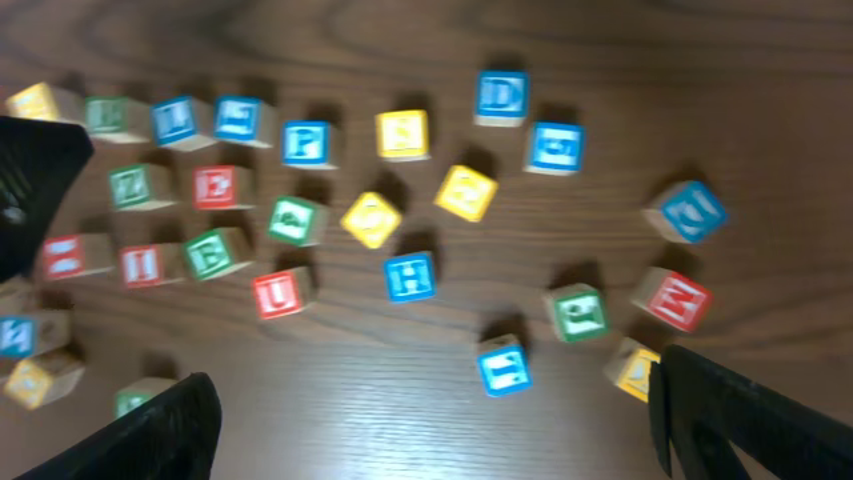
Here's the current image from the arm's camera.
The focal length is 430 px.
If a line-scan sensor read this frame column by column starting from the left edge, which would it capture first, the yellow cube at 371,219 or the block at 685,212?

The yellow cube

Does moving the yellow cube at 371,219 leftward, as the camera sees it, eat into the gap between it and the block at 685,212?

No

